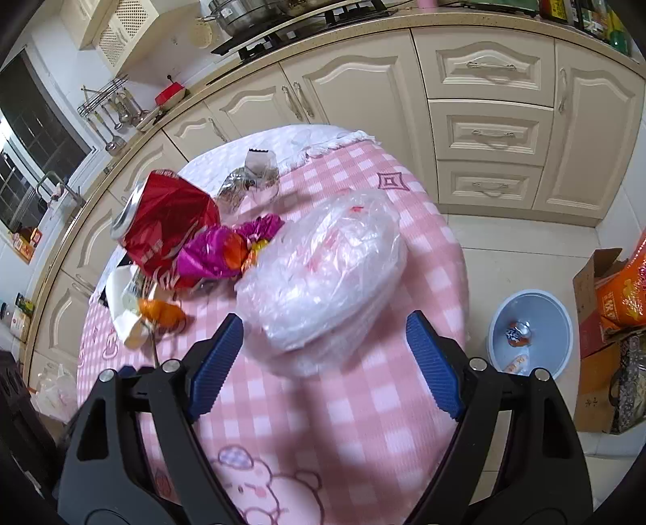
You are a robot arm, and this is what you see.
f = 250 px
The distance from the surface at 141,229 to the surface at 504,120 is 84cm.
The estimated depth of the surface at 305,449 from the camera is 10cm.
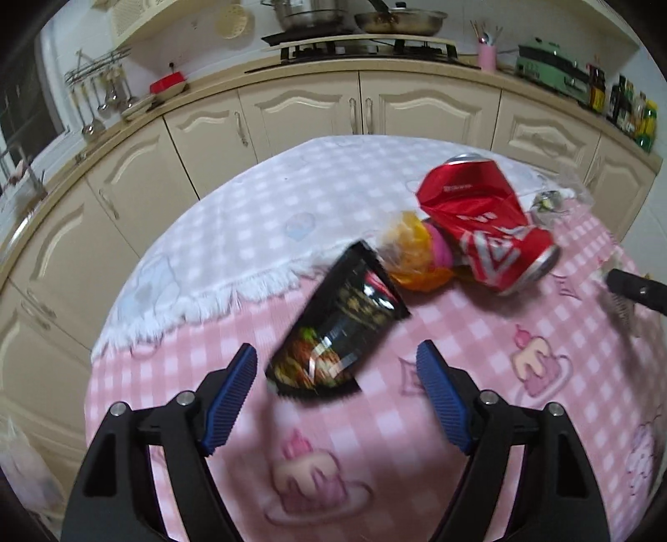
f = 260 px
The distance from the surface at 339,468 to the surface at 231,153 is 104cm.
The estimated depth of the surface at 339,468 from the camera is 10cm.
